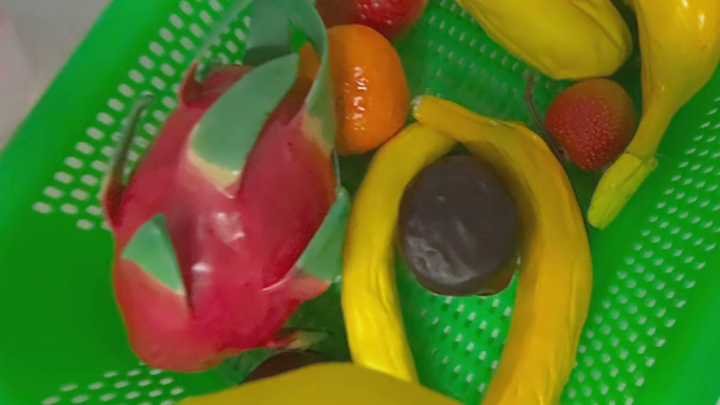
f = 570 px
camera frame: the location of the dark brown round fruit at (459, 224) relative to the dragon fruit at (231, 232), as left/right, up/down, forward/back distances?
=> Right: 3.6 inches; up: 0.0 inches; forward: 1.0 inches
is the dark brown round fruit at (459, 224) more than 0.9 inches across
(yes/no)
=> Yes
